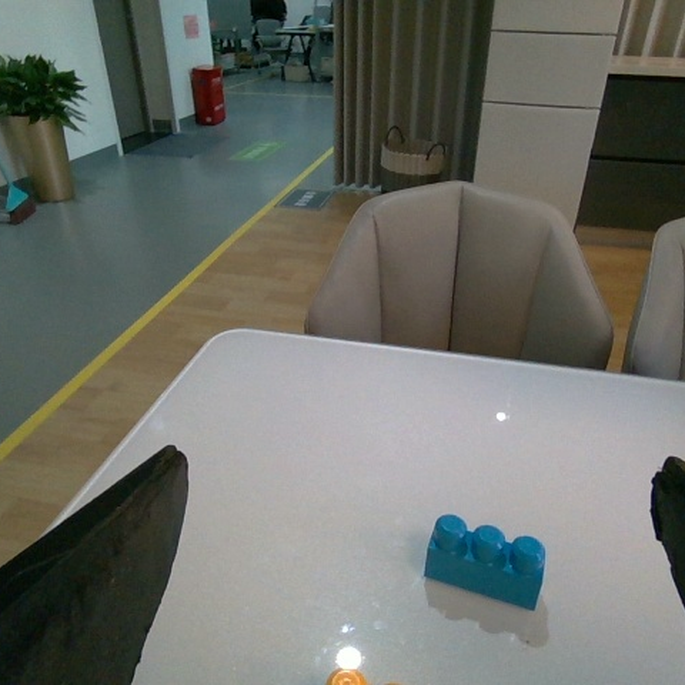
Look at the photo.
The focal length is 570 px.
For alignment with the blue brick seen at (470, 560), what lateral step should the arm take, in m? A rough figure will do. 0.08 m to the right, approximately.
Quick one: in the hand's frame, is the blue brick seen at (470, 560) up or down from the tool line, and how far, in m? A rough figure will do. Move 0.31 m down.
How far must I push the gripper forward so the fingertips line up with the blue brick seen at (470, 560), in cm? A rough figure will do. Roughly 23 cm.
